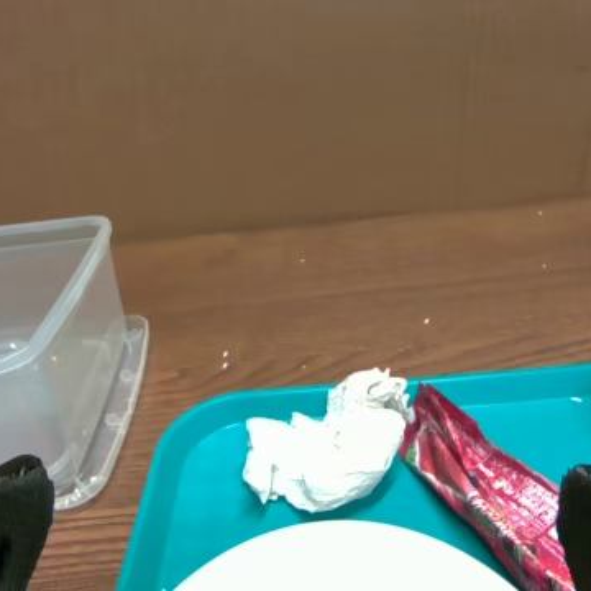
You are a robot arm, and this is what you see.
A hand reaching in from which edge of the photo is more likely to knock the red snack wrapper, left or right? Answer: right
Sliding the camera sideways to centre the red snack wrapper, which way should it move, left or right? Answer: right
